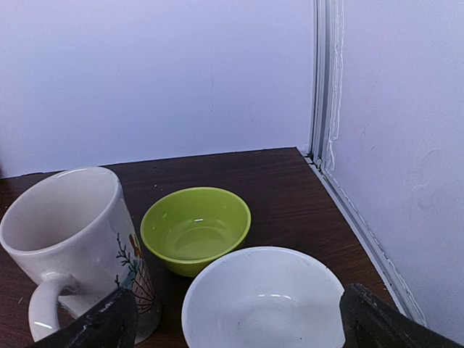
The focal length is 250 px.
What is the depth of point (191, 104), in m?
0.444
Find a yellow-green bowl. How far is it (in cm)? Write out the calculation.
Location: (196, 225)
Edges: (153, 253), (240, 198)
Size in the image = sqrt((240 - 153)^2 + (253 - 198)^2) = 103 px
True size ≈ 11.0 cm
Distance from the camera = focal length * true size / size in the image = 250 * 11.0 / 103 = 26.7 cm
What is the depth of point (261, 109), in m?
0.462
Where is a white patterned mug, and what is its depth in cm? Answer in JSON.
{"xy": [52, 235], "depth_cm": 15.7}
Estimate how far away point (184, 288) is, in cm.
22.7
